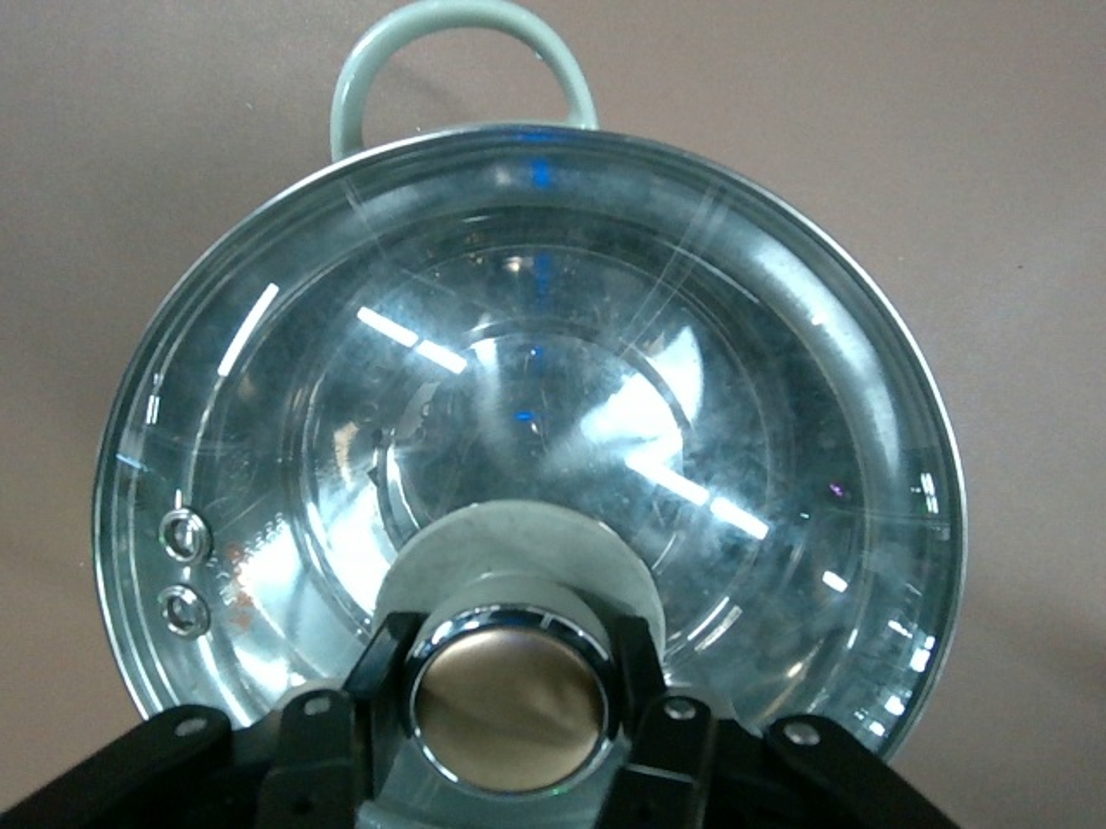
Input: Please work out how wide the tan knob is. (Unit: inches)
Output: Roughly 1.5 inches.
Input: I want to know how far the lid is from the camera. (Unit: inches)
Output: Around 8.7 inches.
